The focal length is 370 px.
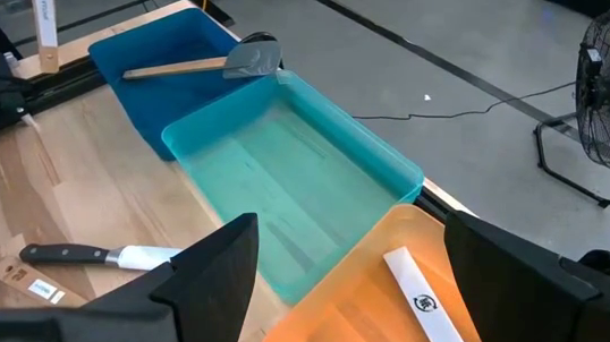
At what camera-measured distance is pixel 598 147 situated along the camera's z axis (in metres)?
1.240

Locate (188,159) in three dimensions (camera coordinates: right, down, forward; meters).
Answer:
(-0.150, -0.016, 0.484)

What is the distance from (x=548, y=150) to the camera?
1497 millimetres

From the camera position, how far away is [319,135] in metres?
0.497

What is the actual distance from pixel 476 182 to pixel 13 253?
1.424 metres

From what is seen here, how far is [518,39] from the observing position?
6.650 ft

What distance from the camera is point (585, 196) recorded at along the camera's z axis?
4.393ft

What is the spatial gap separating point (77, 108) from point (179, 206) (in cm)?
28.5

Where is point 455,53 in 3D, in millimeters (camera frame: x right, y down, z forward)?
(836, -652, 1980)

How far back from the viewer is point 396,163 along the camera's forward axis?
388 millimetres

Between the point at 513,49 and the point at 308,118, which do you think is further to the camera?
the point at 513,49

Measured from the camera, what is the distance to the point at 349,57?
2.032 meters

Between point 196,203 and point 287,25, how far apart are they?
2.089m

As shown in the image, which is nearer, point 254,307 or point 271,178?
point 254,307

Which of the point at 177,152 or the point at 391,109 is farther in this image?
the point at 391,109

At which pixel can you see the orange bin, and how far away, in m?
(339, 321), 0.345 m

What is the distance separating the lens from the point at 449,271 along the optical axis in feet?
1.158

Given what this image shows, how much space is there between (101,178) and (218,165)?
0.153 metres
